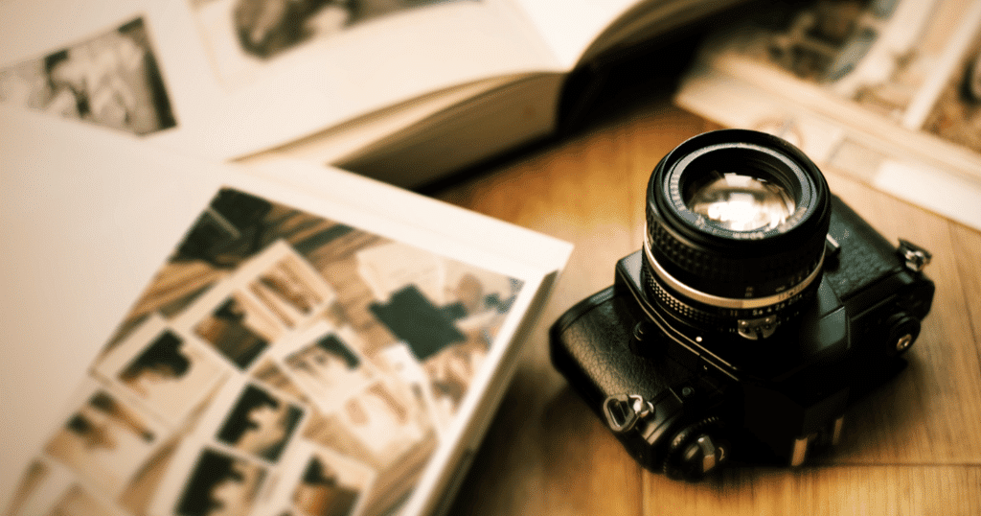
What is the longest dimension of the aperture ring at column 728, row 301 in mm? Tell me briefly. -> 56 mm, roughly.
Need the lens front glass element's length. Report lengths in mm. Answer in a sentence. -> It's 41 mm long.
So how far is the aperture ring at column 728, row 301 from the lens front glass element at column 740, row 201 in mm? Tell me briefly. -> Best guess: 45 mm.
